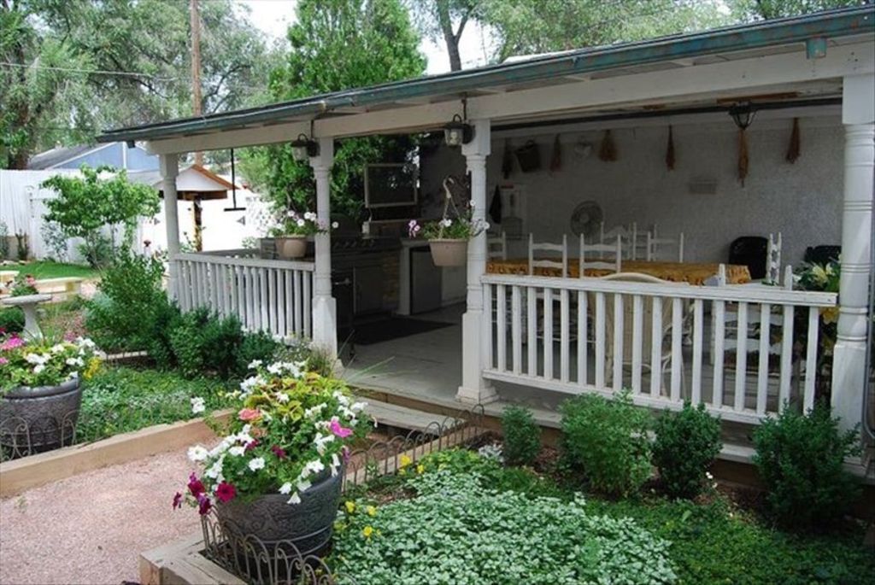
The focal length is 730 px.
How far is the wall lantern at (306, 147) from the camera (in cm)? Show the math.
Edge pixels: (290, 147), (319, 147)
Physical size ≈ 25.4 cm
Size in pixels = 319 - 290 = 29 px
Distance = focal length × physical size / size in pixels = 730 × 25.4 / 29 = 639.4 cm
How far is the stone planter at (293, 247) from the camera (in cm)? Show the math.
Edge pixels: (275, 246), (307, 246)
Physical size ≈ 28.9 cm
Size in pixels = 307 - 275 = 32 px
Distance = focal length × physical size / size in pixels = 730 × 28.9 / 32 = 659.3 cm
